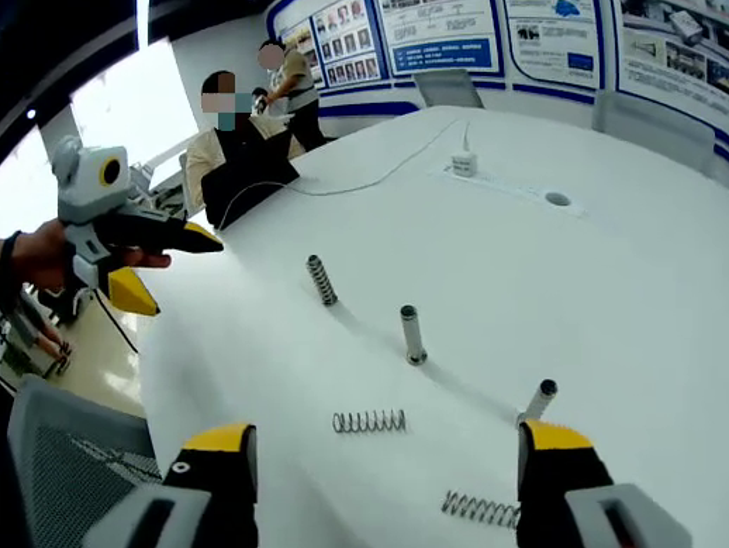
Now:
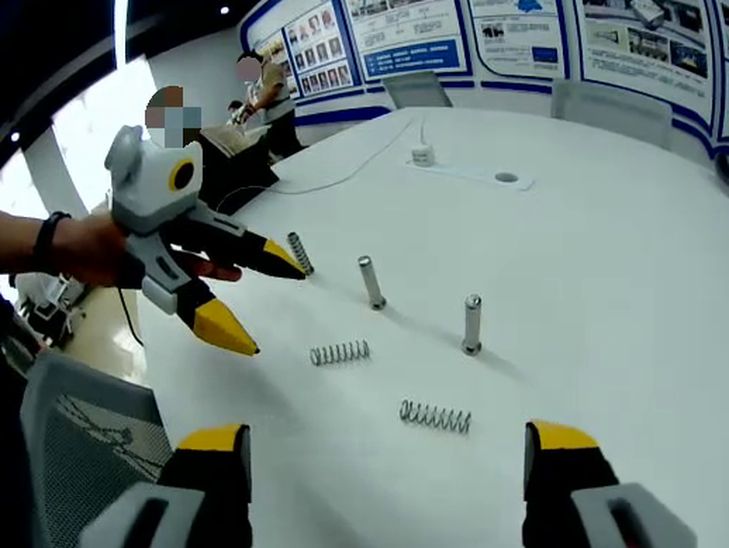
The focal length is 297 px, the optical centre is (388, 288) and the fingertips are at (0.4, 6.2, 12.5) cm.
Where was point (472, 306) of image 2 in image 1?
[546, 393]
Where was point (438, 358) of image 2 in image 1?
[486, 434]
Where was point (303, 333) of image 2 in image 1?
[322, 381]
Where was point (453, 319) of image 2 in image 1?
[506, 382]
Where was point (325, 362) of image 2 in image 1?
[350, 430]
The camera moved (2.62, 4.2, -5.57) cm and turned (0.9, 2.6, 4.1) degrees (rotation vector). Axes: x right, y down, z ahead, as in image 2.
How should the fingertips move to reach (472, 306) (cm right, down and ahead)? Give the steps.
In image 1: (546, 393)
Lens distortion: too large to triangulate
Depth by eye ≈ 19.9 cm
Right of the camera ≈ 5.8 cm
Down from the camera ≈ 1.2 cm
Offset = (right, down, depth) − fingertips = (5.8, 1.2, 19.9) − (0.4, 6.2, 12.5) = (5.4, -5.0, 7.4) cm
If I closed now, would that point be between the fingertips? no
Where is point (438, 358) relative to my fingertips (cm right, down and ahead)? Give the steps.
In image 1: (486, 434)
Lens distortion: too large to triangulate
Depth by eye ≈ 23.9 cm
Right of the camera ≈ 4.1 cm
Down from the camera ≈ 5.8 cm
Offset = (right, down, depth) − fingertips = (4.1, 5.8, 23.9) − (0.4, 6.2, 12.5) = (3.7, -0.4, 11.4) cm
If I closed now, would that point be between the fingertips? no
